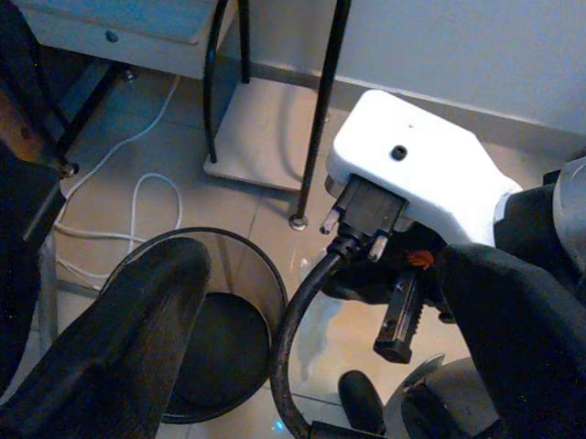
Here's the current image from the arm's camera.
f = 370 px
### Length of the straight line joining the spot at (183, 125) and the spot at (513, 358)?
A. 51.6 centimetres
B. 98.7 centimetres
B

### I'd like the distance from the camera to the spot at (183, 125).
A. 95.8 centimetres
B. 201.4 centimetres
A

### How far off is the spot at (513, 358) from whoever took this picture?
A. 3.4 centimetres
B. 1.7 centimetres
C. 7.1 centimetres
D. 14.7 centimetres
C

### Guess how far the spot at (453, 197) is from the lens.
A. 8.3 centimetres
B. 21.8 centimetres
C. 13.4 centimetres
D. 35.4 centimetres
C

